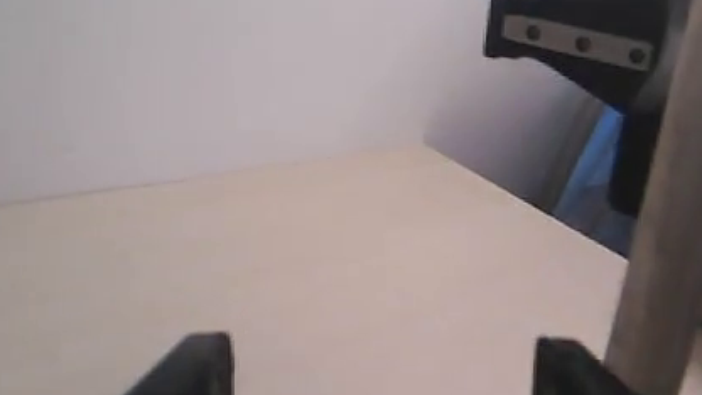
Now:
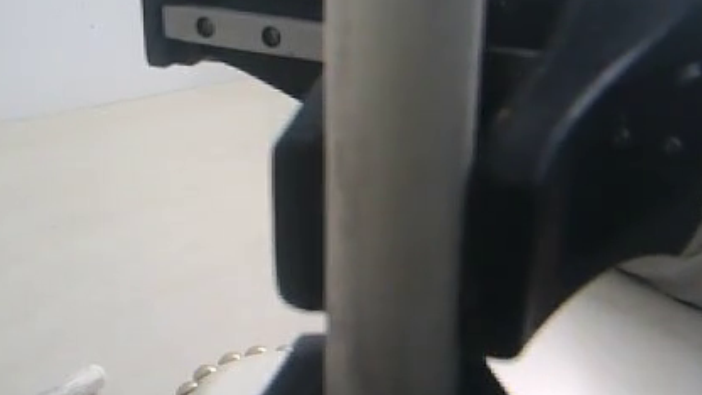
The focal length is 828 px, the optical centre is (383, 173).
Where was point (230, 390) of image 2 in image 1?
out of view
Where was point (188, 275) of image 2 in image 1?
[350, 332]
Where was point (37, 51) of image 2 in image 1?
[225, 116]
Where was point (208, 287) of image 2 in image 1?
[368, 345]
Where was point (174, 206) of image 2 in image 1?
[336, 265]
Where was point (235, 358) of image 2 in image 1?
out of view
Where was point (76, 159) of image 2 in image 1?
[251, 215]
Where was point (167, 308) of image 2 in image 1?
[333, 361]
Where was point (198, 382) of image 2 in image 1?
out of view
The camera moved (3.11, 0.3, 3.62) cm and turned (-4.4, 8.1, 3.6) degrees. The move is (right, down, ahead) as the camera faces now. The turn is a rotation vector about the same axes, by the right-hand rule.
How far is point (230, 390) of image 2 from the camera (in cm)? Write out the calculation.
Same point in image 1: out of view, so can't triangulate
Depth by eye ≈ 32.3 cm
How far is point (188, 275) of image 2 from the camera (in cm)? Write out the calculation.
Same point in image 1: (350, 332)
Lens distortion: small
Without the rotation = (350, 332) rotated by (4.4, -8.1, -3.6) degrees = (241, 274)
Shift in x = 241 - 188 = 53 px
Pixels from centre = 241 - 383 = -142 px
Depth = (focal length · move right - pixels from centre · move ahead) / shift = (828 · 3.11 - (-142) · 3.62) / 53 = (2575.08 - (-514.04)) / 53 = 3089.12 / 53 = 58.3 cm
